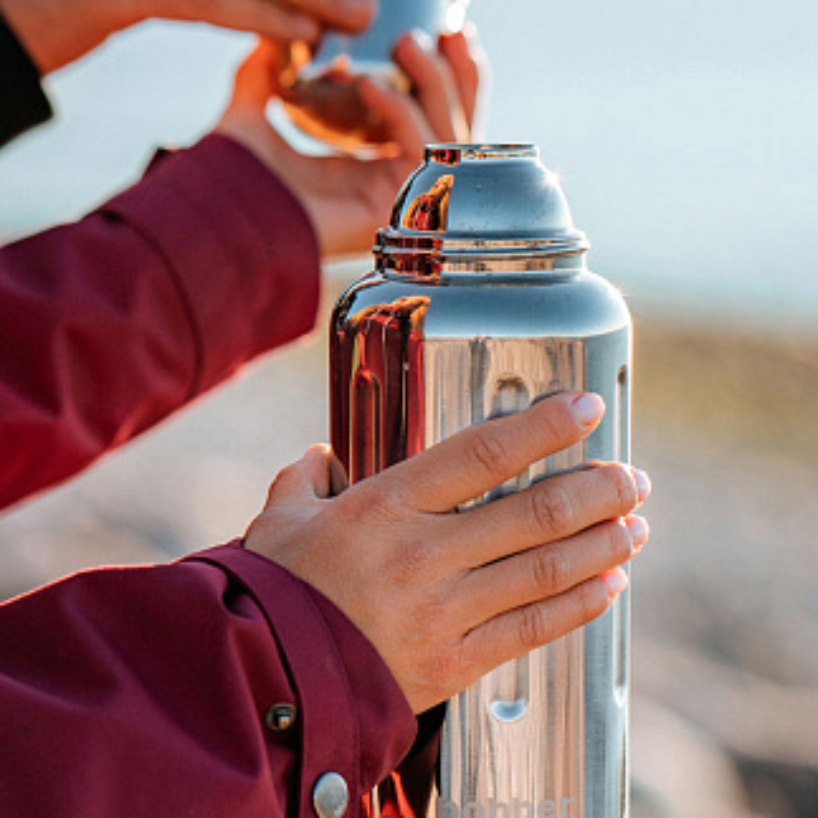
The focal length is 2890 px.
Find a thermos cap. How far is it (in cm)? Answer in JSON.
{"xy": [479, 216], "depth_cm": 84.1}
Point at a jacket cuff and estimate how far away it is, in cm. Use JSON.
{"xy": [327, 695], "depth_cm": 85.8}
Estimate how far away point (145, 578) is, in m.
0.874
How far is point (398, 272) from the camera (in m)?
0.864
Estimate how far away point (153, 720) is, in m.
0.856
